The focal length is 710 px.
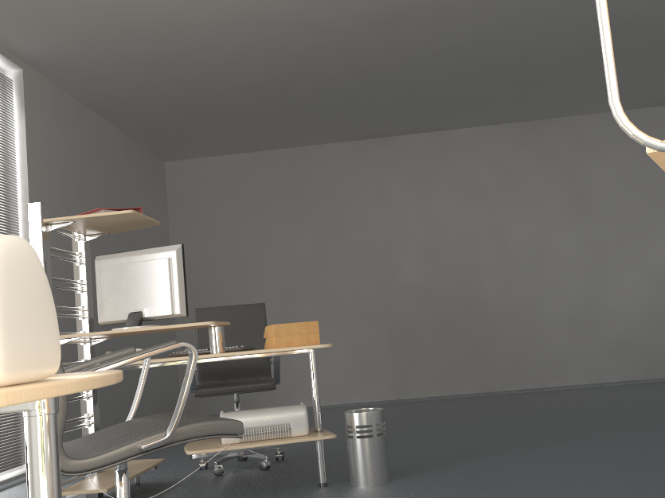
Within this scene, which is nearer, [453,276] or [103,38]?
[103,38]

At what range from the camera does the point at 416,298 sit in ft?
25.7

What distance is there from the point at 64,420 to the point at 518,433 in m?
3.63

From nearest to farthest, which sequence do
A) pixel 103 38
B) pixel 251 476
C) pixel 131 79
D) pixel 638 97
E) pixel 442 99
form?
pixel 251 476 → pixel 103 38 → pixel 131 79 → pixel 442 99 → pixel 638 97

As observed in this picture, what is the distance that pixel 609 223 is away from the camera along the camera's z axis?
7724 mm

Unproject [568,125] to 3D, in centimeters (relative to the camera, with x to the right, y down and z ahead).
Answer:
(263, -138, 790)

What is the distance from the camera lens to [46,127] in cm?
553

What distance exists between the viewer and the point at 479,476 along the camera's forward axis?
3.51 m

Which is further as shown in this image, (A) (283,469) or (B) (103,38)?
(B) (103,38)

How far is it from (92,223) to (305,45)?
2.48 m

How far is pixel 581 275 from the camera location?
25.2 feet

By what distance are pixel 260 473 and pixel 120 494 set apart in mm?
2124

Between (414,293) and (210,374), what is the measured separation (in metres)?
3.63

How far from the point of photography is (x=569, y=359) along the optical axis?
760cm

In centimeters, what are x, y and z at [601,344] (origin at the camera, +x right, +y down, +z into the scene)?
(291, 104, 758)

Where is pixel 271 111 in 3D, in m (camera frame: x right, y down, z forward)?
(-0.58, -1.33, 6.88)

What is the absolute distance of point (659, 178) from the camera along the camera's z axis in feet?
25.4

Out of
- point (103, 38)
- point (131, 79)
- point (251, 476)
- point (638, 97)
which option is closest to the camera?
point (251, 476)

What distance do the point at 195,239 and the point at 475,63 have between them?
381cm

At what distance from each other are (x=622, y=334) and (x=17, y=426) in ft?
19.6

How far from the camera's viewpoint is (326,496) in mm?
3372

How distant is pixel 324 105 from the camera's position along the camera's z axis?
683 centimetres
